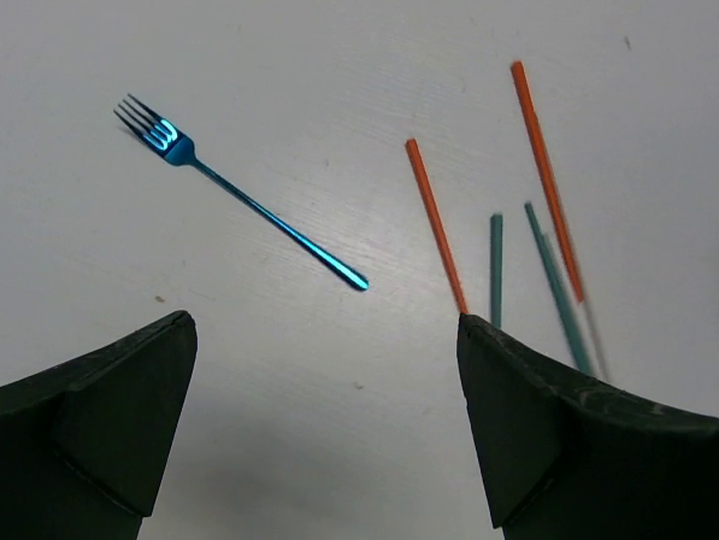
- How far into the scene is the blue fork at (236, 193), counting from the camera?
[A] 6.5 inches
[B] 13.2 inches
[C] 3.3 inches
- B
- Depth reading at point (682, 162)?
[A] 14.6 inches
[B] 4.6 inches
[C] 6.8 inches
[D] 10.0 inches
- A
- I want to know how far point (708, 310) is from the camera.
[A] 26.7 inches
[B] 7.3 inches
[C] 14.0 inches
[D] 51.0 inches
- C
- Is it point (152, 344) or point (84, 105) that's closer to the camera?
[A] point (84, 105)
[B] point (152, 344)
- B
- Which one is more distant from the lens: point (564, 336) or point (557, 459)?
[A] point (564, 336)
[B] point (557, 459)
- A
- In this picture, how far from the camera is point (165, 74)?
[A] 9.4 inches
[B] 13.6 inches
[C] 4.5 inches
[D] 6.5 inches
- B
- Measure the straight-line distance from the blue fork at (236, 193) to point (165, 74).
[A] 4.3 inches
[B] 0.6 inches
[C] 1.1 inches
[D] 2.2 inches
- A
